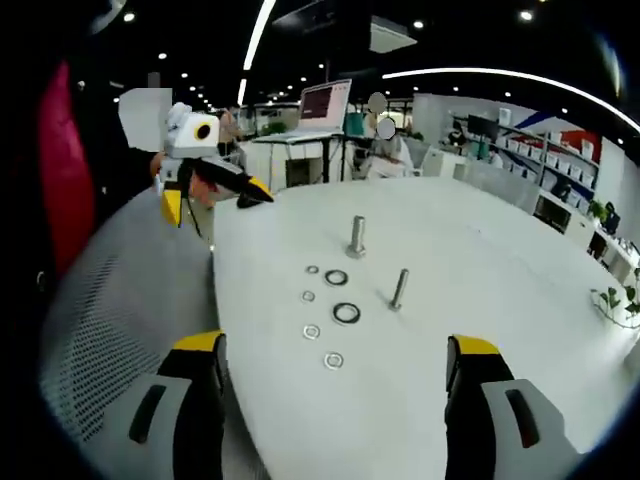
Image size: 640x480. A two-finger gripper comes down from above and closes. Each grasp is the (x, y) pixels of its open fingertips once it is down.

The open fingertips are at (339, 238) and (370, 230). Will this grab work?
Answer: Yes

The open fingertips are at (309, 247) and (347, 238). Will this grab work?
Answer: No

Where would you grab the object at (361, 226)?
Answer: [[348, 240], [368, 231]]

